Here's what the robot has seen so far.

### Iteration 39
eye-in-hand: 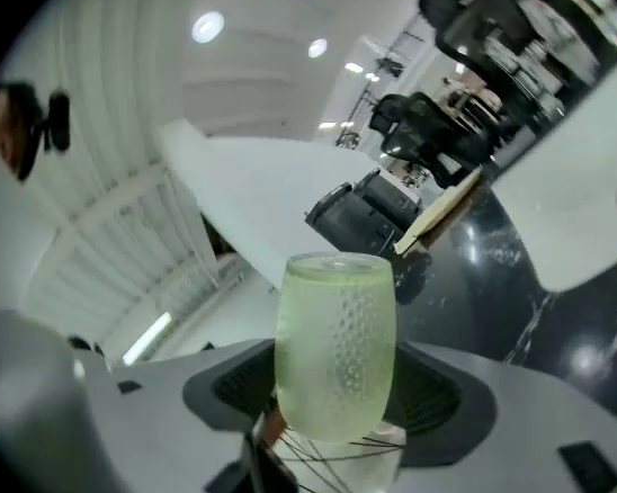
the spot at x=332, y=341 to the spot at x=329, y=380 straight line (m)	0.02
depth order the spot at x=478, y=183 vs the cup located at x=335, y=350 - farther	spot at x=478, y=183
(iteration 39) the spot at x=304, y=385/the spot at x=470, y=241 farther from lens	spot at x=470, y=241

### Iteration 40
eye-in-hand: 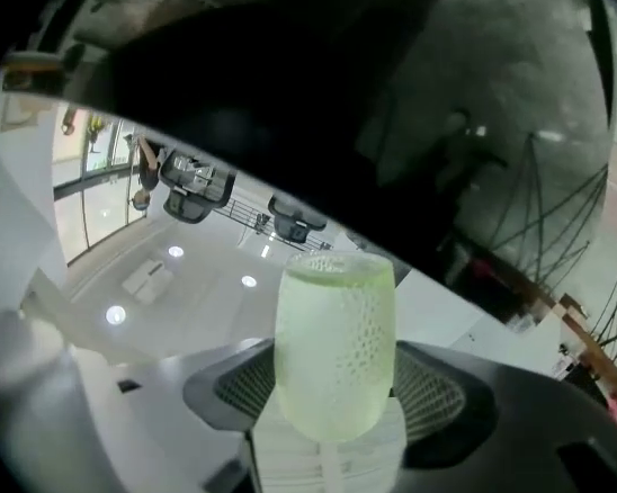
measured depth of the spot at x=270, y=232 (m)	6.84
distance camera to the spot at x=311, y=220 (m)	1.37
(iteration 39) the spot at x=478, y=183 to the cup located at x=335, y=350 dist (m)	0.43
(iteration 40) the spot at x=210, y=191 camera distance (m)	0.92
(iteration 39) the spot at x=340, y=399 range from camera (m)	0.06
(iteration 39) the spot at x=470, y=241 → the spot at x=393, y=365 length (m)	0.21
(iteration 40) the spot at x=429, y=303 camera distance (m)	0.54
